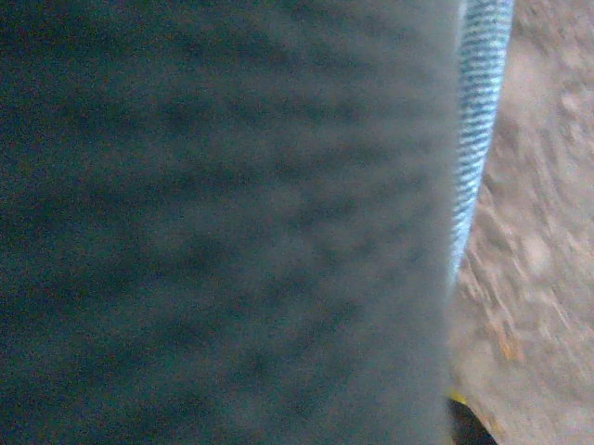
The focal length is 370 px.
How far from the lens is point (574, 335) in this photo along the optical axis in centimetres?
9.2

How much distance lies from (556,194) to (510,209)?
1.2 cm

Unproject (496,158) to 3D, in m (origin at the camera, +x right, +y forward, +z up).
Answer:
(0.053, 0.098, 0.017)

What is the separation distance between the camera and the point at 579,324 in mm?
92

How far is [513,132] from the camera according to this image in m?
0.097

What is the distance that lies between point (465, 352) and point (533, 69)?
78 mm

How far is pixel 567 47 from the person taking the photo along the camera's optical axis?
0.315 ft

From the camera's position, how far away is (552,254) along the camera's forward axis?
9.4 centimetres

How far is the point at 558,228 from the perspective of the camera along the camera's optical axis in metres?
0.094

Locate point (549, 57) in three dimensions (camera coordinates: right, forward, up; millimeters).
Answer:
(67, 97, 45)

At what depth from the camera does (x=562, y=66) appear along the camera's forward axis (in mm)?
96

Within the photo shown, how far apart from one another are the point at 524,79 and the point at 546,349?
72 mm

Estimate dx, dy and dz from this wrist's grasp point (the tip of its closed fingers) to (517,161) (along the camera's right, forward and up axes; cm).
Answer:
(5.7, 0.4, 5.1)

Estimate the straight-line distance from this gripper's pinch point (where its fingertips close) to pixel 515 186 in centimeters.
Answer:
7.2

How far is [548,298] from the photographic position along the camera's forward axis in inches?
3.67

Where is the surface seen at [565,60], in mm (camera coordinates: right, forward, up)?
(71, 96, 43)

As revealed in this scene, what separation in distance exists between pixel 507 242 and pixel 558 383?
3.8 centimetres

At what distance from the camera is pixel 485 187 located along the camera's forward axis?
0.098 m
